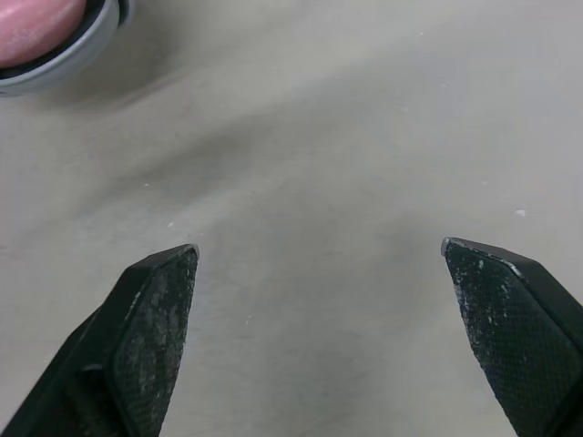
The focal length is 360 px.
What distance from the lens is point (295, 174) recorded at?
0.154 metres

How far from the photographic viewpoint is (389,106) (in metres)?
0.164

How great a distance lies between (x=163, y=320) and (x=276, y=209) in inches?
3.22

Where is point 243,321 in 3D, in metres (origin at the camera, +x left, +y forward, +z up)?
(0.019, 0.136, -0.039)

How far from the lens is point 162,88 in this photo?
0.160 m

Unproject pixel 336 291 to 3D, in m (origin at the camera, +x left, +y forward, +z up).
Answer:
(-0.016, 0.140, -0.028)

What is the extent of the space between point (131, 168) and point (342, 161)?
0.296 feet

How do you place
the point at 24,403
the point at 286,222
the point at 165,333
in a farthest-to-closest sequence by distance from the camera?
the point at 286,222
the point at 165,333
the point at 24,403

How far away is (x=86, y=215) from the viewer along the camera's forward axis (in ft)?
0.483

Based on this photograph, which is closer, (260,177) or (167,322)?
(167,322)

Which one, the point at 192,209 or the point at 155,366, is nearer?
the point at 155,366

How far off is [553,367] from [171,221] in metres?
0.130

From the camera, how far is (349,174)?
0.505ft

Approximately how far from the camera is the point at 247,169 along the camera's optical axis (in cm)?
15.4

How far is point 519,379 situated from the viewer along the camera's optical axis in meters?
0.069

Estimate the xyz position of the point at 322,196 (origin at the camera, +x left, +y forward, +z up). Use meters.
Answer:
(-0.012, 0.151, 0.010)

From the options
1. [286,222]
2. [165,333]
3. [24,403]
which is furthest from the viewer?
[286,222]

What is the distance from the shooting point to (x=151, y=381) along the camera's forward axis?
6.7 centimetres

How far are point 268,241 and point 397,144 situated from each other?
72 mm

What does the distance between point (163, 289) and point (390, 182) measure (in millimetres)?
108

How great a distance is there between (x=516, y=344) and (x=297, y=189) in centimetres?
10.0

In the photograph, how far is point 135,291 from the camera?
0.067m

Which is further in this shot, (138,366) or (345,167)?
(345,167)
